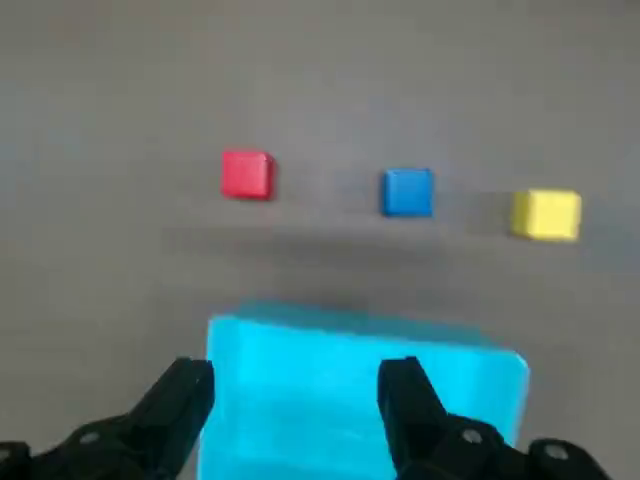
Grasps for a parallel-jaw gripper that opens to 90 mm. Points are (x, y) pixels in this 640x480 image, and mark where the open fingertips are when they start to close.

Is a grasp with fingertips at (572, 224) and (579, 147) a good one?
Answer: No

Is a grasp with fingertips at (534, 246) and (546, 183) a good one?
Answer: Yes

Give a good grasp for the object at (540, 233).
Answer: [[535, 243], [537, 183]]

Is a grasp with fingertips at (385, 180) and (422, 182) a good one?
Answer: No

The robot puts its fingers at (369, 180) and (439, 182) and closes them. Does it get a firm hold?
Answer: Yes

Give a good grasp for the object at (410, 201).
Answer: [[373, 193], [434, 192]]

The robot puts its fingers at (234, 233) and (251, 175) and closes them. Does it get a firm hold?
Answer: No

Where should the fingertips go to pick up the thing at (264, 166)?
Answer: [[221, 175], [281, 176]]

